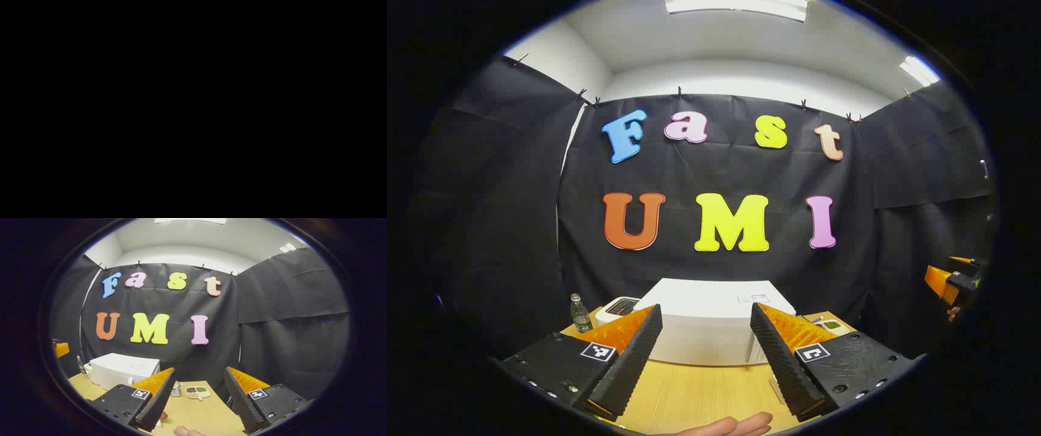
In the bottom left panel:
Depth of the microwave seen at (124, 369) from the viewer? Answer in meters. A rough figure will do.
0.38 meters

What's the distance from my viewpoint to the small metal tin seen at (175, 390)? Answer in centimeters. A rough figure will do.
55 centimeters

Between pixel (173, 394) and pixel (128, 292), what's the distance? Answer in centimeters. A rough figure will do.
111 centimeters

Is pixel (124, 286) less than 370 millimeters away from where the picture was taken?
no

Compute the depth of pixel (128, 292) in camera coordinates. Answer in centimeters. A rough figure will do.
83 centimeters

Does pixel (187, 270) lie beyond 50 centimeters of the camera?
yes

